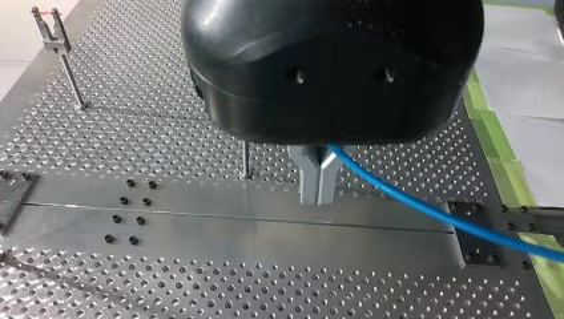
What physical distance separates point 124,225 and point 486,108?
0.63 m

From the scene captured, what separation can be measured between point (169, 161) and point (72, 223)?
153 millimetres

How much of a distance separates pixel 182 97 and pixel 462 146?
18.65 inches

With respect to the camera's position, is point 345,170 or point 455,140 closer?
point 345,170

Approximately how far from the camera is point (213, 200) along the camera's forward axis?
0.56m

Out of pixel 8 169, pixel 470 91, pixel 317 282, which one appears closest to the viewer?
pixel 317 282

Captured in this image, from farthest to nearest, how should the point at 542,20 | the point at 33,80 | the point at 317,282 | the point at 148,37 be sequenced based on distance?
1. the point at 542,20
2. the point at 148,37
3. the point at 33,80
4. the point at 317,282

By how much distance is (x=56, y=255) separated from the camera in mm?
491

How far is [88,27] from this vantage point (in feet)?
2.70

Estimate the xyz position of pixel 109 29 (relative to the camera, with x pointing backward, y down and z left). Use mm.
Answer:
(-821, -280, 355)

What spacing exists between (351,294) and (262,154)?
0.819 feet

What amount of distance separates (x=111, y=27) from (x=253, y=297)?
649 mm

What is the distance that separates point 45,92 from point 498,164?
0.75 m

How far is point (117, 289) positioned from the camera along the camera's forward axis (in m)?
0.47

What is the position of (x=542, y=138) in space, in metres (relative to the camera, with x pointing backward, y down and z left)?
(-0.681, -0.049, -0.431)

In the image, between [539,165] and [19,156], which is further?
[539,165]

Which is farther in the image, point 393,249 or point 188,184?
point 188,184

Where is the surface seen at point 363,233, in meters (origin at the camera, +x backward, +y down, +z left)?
(-0.537, 0.087, -0.104)

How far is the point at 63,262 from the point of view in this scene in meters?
0.49

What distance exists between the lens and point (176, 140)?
24.87 inches

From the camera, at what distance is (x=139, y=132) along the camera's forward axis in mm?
639

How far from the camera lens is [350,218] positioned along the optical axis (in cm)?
55.2

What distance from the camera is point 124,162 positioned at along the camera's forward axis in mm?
595
